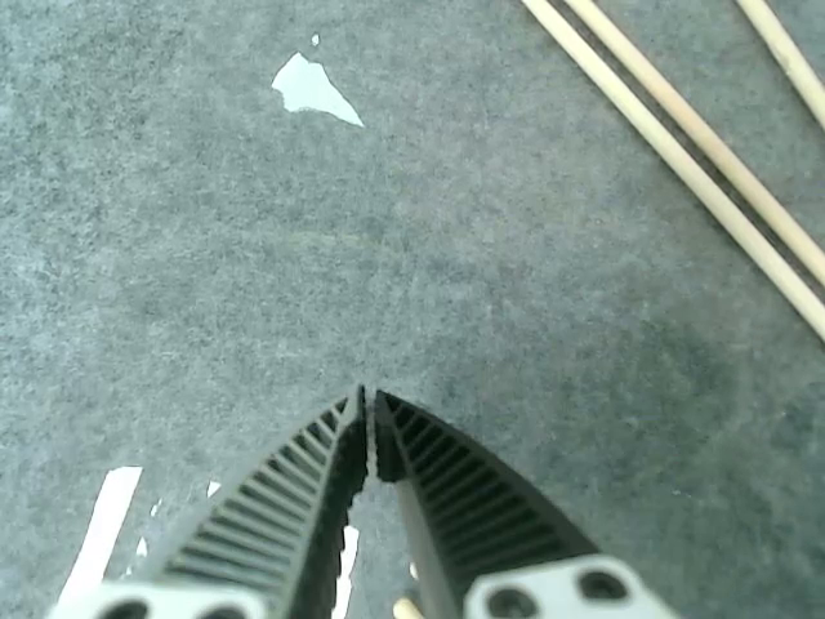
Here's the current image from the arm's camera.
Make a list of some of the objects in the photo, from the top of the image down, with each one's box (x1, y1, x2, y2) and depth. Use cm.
- wooden stick: [522, 0, 825, 342], 17.6 cm
- wooden stick: [565, 0, 825, 286], 18.0 cm
- wooden stick: [736, 0, 825, 129], 18.8 cm

